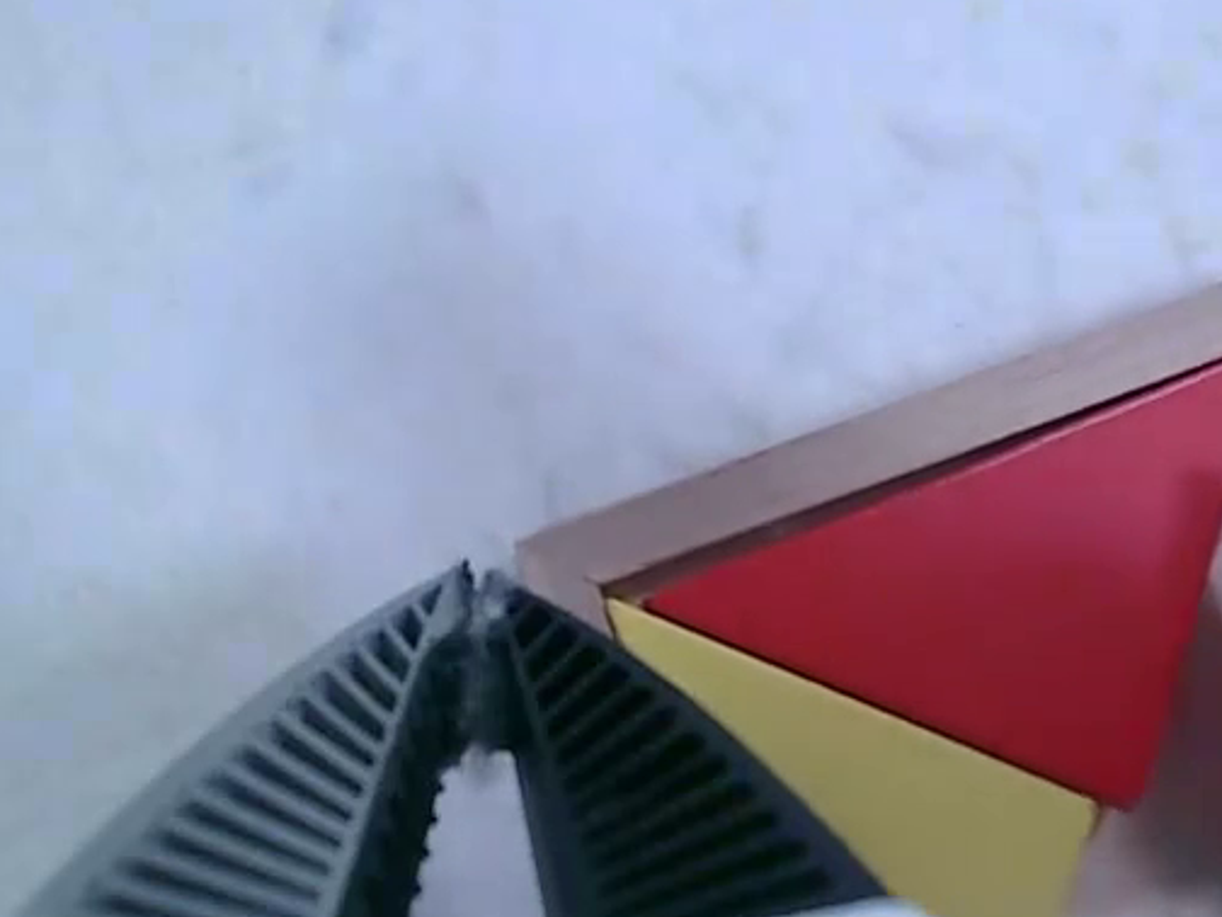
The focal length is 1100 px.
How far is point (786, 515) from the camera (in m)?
0.146
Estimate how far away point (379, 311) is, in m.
0.157
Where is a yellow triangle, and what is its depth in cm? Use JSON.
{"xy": [978, 840], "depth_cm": 13.4}
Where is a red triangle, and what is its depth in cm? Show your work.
Location: (1009, 602)
Edges: (957, 472), (1085, 792)
Apparent size = sqrt((1085 - 957)**2 + (792 - 472)**2) = 345 px
Actual size ~ 4.1 cm
Depth = focal length * actual size / apparent size = 1100 * 4.1 / 345 = 13.1 cm
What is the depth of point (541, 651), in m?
0.115
